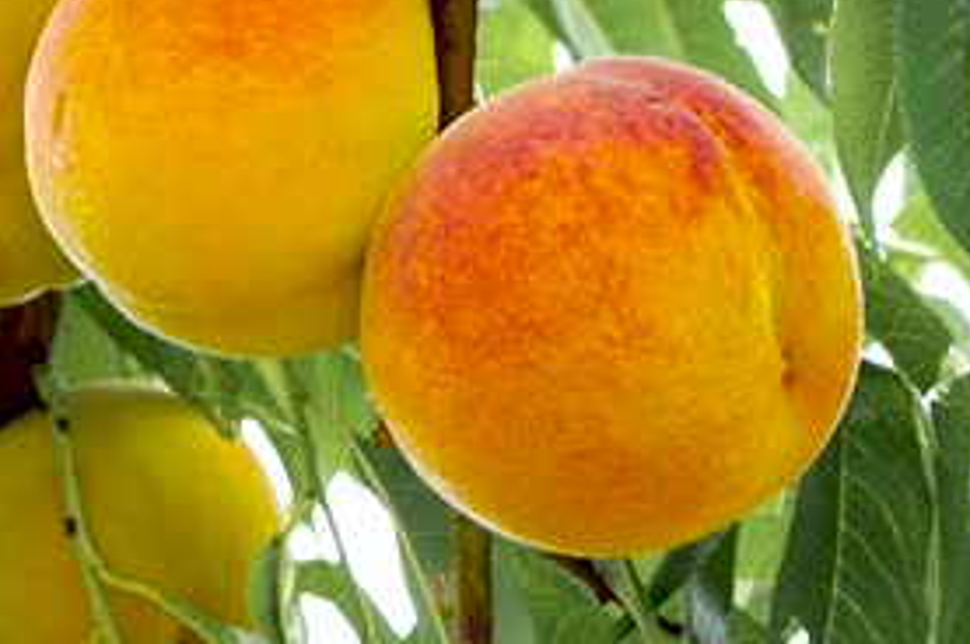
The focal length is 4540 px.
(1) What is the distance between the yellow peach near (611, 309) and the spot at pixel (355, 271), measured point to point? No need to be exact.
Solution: ~0.06 m
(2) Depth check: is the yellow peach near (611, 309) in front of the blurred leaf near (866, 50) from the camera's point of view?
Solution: yes
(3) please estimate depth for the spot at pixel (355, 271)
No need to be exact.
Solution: ~0.71 m
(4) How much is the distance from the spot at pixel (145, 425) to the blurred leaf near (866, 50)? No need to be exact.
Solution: ~0.19 m
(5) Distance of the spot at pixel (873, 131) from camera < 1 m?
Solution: yes
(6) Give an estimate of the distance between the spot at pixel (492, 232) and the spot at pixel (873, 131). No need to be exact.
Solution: ~0.12 m
